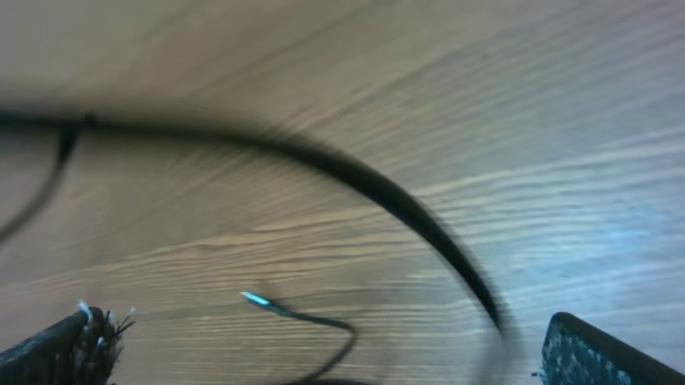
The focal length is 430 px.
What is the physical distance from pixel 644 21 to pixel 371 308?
0.941 ft

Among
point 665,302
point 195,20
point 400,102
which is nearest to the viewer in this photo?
point 665,302

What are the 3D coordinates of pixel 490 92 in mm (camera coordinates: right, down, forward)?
(118, -80, 342)

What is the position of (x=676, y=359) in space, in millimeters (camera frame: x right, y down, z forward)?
(184, 92, 243)

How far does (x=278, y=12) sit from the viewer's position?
0.514 metres

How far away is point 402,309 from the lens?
333mm

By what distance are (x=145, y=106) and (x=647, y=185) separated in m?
0.606

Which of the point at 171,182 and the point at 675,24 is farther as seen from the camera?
the point at 171,182

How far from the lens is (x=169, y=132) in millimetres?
569

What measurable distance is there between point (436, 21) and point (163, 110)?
392 millimetres

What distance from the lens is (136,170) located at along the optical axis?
0.587 m

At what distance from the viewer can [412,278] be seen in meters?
0.336

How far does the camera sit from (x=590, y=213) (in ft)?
0.930

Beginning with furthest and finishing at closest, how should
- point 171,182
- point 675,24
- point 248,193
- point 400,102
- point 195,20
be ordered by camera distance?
1. point 195,20
2. point 171,182
3. point 248,193
4. point 400,102
5. point 675,24

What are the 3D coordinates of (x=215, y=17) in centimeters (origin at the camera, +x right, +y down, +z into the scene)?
(-17.7, -24.3, 58.7)

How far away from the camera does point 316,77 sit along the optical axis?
0.449 meters

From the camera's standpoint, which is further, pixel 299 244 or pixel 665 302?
pixel 299 244

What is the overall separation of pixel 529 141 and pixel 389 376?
0.662 feet

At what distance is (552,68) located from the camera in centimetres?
32.0

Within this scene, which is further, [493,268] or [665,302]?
[493,268]

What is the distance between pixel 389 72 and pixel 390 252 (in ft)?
0.552

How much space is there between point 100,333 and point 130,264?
50.0 centimetres

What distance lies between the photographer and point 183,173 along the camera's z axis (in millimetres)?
526
